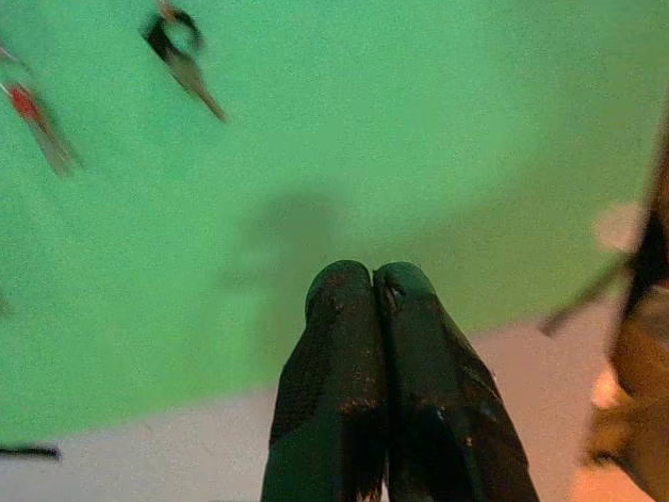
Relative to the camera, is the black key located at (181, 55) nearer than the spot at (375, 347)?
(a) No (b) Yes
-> (a) No
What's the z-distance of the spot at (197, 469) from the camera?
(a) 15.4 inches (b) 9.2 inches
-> (a) 15.4 inches
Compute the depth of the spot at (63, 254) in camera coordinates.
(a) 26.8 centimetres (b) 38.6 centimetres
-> (a) 26.8 centimetres
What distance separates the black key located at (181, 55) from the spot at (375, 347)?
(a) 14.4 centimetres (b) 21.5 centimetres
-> (b) 21.5 centimetres
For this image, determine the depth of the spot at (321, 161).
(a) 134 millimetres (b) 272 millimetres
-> (b) 272 millimetres
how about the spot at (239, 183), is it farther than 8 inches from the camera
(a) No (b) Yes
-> (b) Yes
